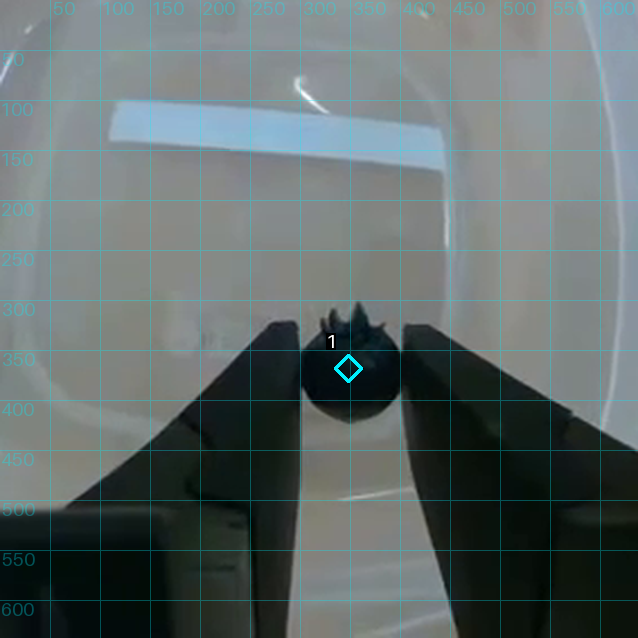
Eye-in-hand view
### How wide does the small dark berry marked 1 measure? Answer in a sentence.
It's about 1.5 cm across.

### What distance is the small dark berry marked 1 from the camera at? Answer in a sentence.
I'd say 10.4 cm.

